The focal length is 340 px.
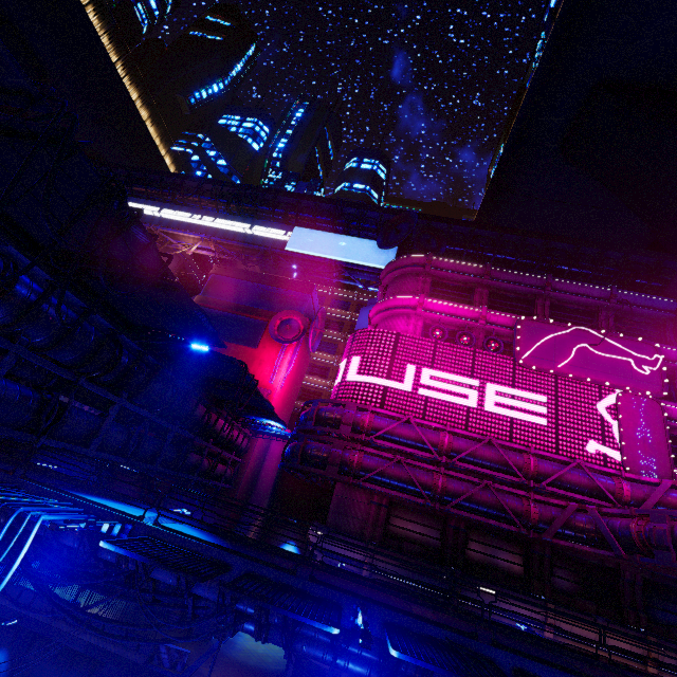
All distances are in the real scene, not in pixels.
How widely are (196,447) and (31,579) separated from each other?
1292 cm

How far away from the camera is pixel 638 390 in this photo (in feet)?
76.0

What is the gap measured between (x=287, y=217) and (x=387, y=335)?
2483 cm

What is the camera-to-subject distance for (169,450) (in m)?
19.4

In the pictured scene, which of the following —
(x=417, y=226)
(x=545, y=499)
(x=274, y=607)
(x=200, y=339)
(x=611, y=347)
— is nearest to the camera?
(x=274, y=607)

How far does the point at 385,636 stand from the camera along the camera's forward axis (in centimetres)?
923

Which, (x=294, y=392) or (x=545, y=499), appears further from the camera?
(x=294, y=392)

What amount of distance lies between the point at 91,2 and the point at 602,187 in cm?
10538

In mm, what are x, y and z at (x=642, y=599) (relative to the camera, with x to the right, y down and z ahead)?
(17449, 14961, 19422)

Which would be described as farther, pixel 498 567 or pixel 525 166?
pixel 525 166

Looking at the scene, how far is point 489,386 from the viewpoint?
23859 mm

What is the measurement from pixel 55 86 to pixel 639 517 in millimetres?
103270

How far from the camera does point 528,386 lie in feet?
77.9

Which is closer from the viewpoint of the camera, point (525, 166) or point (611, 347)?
point (611, 347)

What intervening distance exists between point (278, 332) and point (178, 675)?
84.9 feet

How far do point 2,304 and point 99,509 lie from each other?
6.88 metres

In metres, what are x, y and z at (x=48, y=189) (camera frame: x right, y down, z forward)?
(-4.66, -2.39, 5.44)

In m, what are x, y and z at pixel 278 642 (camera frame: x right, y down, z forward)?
(-1.95, 9.95, 11.07)

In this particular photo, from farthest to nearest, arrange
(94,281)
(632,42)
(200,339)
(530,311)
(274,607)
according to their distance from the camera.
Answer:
(632,42), (530,311), (200,339), (94,281), (274,607)

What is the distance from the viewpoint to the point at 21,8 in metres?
56.2

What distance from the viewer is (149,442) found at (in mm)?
17453

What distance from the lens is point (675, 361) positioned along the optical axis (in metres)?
25.4

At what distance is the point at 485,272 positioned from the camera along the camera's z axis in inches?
1160
